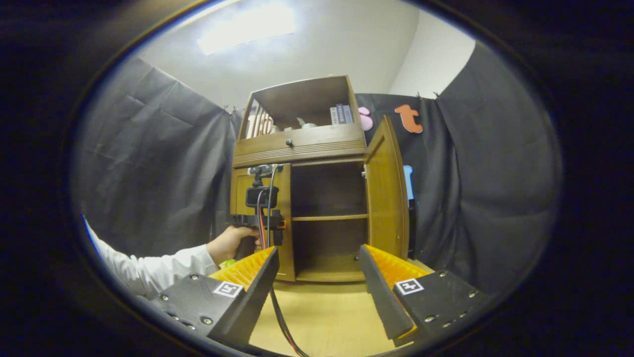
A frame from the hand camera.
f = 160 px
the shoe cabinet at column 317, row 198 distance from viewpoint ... 30.1 inches.
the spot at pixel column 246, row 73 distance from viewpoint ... 56.5 inches.
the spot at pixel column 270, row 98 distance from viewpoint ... 33.0 inches.
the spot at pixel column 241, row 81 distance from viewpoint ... 60.5 inches.
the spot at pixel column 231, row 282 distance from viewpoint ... 2.9 inches.
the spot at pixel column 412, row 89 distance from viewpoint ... 49.7 inches.
